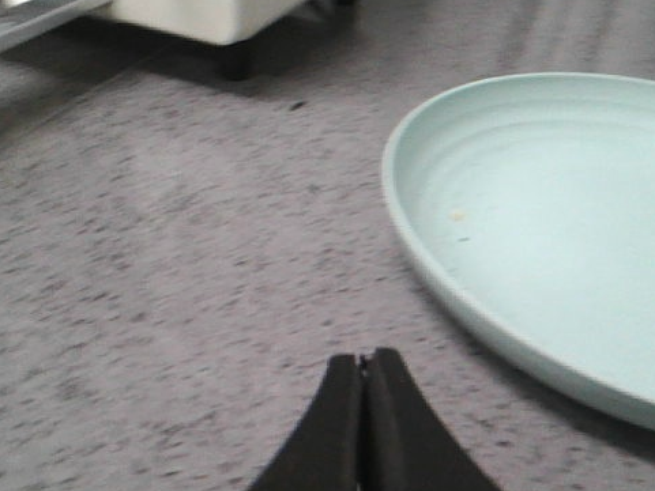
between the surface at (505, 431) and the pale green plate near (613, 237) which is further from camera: The pale green plate near (613, 237).
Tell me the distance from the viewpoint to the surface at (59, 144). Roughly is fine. 281 mm.
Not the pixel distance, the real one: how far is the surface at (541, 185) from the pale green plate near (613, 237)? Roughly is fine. 39 mm.
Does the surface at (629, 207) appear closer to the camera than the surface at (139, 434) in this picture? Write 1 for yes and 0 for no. 0
